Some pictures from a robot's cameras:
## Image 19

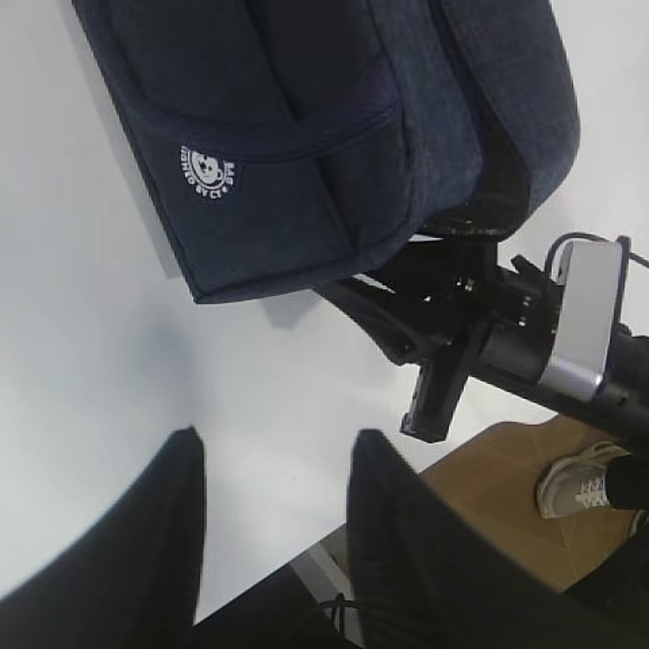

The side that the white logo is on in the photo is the left.
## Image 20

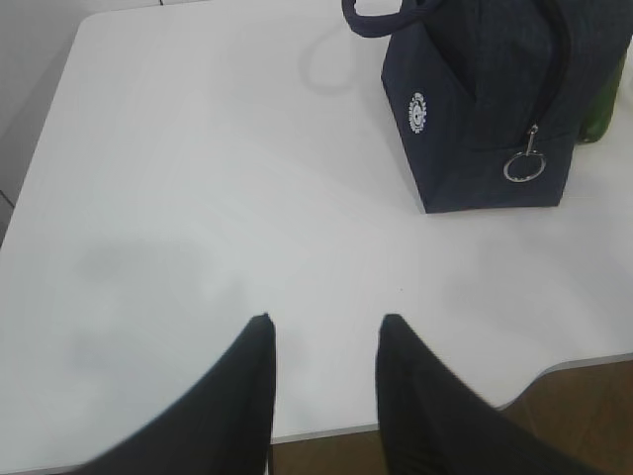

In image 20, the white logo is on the right.
